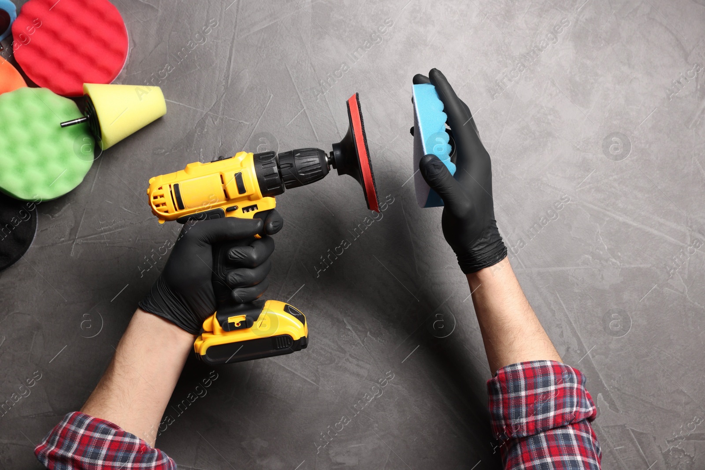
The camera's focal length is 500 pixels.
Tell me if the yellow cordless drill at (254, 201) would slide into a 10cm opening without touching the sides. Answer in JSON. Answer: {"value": false}
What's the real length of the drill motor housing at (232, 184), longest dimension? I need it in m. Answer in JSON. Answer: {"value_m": 0.175}
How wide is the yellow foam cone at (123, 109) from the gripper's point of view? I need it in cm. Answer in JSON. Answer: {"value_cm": 5.9}
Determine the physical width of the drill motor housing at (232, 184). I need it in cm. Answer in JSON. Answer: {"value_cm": 5.8}
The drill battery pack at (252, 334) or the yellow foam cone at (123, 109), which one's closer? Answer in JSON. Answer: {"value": "drill battery pack"}
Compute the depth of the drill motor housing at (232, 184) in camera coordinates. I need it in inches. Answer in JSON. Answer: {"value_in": 18.5}
